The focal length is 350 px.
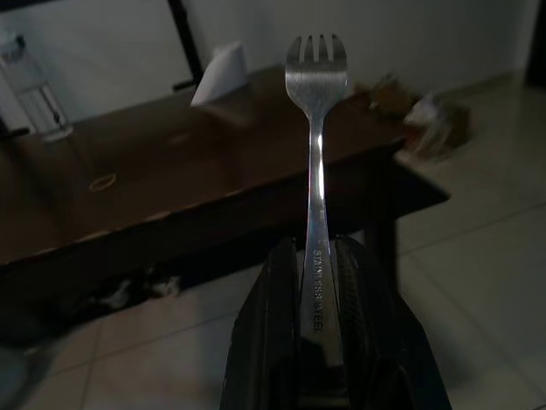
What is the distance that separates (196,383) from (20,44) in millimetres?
910

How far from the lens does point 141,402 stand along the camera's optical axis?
3.129ft

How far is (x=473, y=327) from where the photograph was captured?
941 mm

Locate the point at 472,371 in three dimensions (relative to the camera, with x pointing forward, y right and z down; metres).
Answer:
(0.855, 0.475, 0.398)

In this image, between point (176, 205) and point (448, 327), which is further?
point (448, 327)

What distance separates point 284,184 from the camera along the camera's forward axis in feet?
1.359

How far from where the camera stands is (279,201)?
42.7 cm

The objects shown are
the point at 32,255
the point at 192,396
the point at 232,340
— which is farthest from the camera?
the point at 192,396

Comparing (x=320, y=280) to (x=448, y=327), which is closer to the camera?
(x=320, y=280)

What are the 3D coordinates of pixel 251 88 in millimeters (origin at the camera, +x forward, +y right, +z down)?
(835, -51, -270)

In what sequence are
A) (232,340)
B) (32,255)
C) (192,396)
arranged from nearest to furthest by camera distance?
(232,340) → (32,255) → (192,396)

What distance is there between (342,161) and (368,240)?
0.485ft

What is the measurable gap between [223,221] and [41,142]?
0.656 metres

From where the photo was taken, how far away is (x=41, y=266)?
1.300 feet

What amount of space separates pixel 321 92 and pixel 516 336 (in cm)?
103.5

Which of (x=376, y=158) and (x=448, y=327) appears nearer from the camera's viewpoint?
(x=376, y=158)

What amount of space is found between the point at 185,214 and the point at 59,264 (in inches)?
5.89

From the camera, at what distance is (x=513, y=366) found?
84.8 cm

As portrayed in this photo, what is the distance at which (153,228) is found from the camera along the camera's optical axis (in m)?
0.405

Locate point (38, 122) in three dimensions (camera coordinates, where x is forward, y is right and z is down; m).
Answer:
(0.815, -0.530, -0.186)

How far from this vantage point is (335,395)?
7.6 centimetres

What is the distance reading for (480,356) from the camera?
2.883ft

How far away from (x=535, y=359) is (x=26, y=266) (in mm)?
1046
